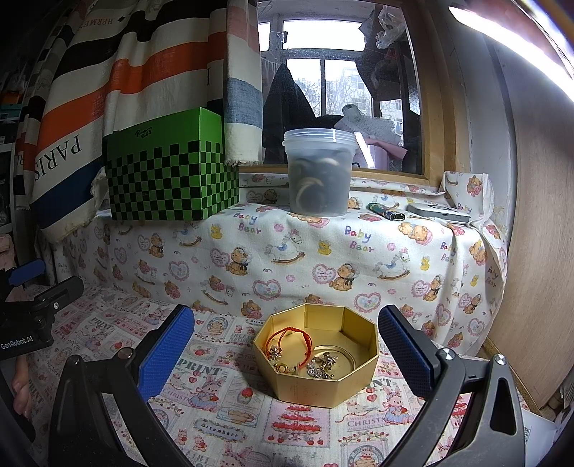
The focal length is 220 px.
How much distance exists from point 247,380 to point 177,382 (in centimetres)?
7.4

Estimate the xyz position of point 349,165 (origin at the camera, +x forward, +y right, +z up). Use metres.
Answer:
(0.251, 0.077, 0.094)

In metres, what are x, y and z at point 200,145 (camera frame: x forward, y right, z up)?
(0.211, -0.095, 0.106)

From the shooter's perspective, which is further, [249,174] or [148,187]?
[249,174]

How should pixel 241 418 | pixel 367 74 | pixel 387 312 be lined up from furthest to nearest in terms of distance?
pixel 367 74, pixel 241 418, pixel 387 312

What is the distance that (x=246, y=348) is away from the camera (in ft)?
0.76

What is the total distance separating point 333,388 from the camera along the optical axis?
14.4 centimetres

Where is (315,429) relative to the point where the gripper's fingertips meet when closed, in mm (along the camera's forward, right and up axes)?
(1, 22, -117)

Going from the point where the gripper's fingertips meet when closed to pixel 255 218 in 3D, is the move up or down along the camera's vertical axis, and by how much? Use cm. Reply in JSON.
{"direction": "up", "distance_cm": 6.4}

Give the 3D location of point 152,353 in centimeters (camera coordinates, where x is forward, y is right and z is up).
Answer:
(6.3, -5.0, -4.1)

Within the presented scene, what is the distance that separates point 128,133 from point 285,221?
247 mm

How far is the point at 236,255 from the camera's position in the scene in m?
0.27

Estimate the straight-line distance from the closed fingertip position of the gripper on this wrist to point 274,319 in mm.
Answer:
125

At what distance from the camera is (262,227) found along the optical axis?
9.96 inches

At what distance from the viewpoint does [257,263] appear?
26.7cm

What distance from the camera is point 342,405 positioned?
153 millimetres

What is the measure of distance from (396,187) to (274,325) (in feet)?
0.93

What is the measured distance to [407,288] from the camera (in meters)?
0.25

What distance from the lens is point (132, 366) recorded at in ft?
0.18

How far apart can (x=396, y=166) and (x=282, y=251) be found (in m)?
0.34

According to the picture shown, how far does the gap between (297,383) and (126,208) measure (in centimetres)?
30.1

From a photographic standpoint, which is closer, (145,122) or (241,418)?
(241,418)

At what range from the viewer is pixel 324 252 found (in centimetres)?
25.3

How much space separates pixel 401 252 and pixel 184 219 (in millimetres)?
257

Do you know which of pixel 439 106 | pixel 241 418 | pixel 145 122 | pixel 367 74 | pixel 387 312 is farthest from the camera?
pixel 367 74

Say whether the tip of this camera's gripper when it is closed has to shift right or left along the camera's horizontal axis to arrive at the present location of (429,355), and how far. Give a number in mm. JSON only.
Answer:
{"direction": "right", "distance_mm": 51}

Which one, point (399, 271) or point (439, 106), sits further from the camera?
point (439, 106)
